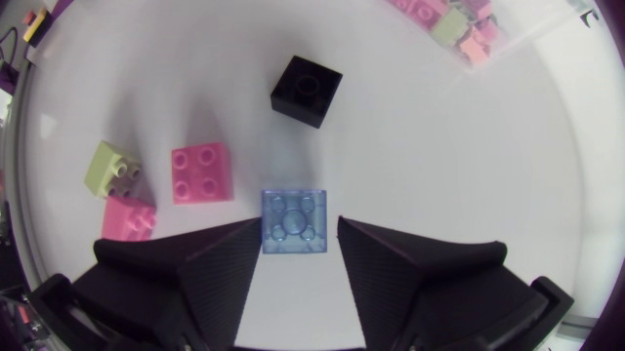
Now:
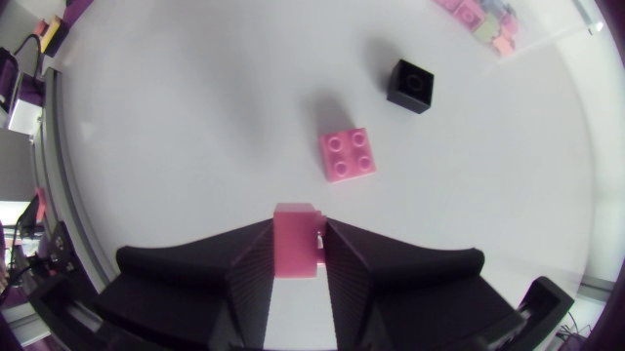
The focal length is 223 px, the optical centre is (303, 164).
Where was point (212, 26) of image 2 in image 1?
[135, 32]
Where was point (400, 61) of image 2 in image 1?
[293, 59]
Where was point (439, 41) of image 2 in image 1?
[379, 41]
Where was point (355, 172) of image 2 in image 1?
[198, 196]
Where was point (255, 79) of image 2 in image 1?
[147, 86]
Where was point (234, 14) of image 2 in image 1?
[156, 19]
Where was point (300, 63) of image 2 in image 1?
[189, 69]
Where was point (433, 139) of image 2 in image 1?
[337, 165]
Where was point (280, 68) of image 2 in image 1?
[170, 74]
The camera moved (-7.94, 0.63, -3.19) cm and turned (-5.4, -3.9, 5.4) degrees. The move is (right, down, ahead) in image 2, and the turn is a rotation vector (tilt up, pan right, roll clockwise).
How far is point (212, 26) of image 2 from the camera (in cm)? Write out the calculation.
Match in image 1: (135, 32)
Lens distortion: too large to triangulate
Depth ≈ 17.4 cm
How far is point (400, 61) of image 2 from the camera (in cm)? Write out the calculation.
Match in image 1: (293, 59)
Lens distortion: too large to triangulate
Depth ≈ 14.7 cm
